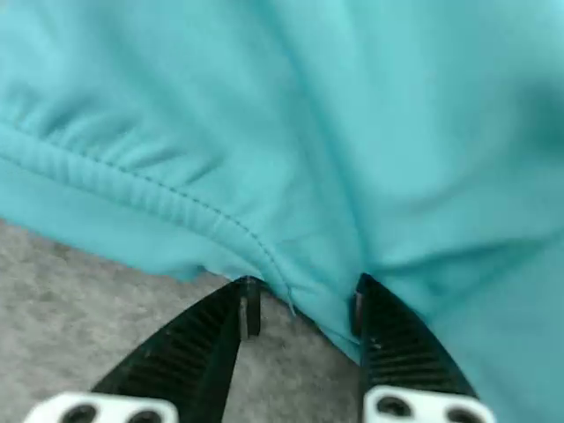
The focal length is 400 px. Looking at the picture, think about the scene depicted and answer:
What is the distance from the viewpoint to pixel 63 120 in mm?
113

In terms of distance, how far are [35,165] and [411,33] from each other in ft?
0.365

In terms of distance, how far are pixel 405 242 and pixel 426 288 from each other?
15mm

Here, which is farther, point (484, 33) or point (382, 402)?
point (484, 33)

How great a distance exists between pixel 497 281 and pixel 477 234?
0.015 meters

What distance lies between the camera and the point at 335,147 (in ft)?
0.373

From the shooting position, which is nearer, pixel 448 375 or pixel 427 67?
pixel 448 375

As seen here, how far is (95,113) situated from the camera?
0.113 metres

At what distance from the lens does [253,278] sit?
114 mm

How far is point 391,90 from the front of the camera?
4.37 inches

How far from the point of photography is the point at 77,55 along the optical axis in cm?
11.1

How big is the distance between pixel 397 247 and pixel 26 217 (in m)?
0.108

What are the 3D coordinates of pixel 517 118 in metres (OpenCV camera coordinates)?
(0.067, -0.025, 0.110)

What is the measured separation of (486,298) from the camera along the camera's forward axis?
0.115m

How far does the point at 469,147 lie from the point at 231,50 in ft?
0.234

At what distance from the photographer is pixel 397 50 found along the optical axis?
0.358 ft

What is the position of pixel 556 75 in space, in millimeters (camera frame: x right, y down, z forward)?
(74, -35, 105)

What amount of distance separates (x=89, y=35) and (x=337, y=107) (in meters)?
0.071

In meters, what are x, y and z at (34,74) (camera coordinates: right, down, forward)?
(-0.066, -0.037, 0.112)

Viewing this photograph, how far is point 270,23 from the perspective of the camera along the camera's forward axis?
0.109 m
